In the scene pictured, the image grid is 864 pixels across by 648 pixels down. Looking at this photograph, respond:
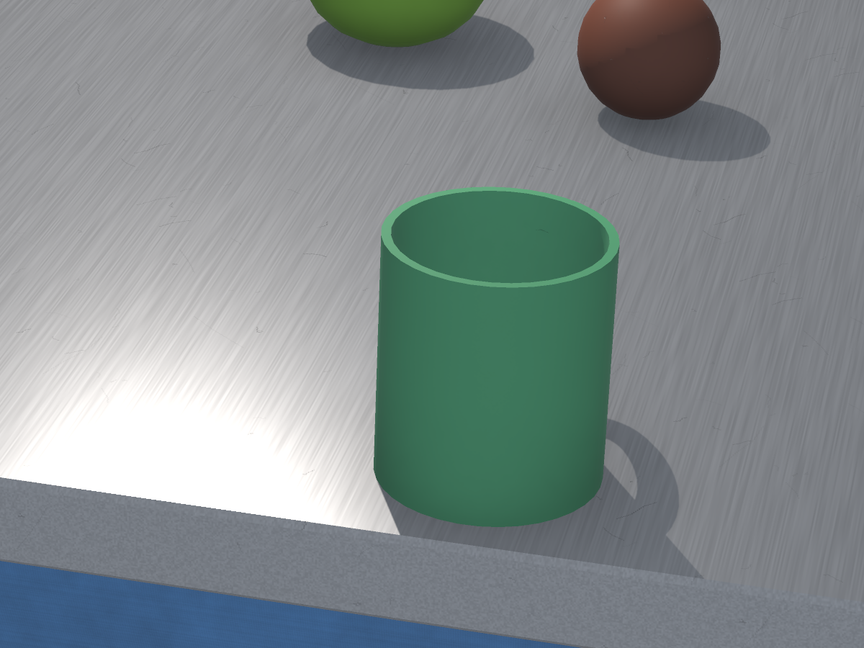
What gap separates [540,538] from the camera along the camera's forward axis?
0.899 m

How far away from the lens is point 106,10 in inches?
50.49

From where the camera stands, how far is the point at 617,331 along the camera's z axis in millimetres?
1026

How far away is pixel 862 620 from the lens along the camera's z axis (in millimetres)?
874

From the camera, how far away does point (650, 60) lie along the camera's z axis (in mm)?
1160

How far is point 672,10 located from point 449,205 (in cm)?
26.5

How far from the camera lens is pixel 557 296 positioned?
0.874 m

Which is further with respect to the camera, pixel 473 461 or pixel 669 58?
pixel 669 58

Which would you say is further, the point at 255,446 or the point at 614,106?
the point at 614,106

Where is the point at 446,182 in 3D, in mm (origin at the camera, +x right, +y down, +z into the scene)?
(5, -53, 1133)

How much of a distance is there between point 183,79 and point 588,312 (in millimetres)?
374

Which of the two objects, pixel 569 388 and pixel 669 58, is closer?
pixel 569 388

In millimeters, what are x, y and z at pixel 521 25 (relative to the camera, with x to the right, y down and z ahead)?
(38, -128, 1285)

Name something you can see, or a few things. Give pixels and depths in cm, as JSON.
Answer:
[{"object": "ball", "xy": [649, 55], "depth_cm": 116.0}]

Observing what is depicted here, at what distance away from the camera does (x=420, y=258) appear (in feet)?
3.050

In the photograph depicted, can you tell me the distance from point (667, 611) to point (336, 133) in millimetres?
343

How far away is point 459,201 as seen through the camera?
92.9 cm

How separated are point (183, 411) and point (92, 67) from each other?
0.980 ft
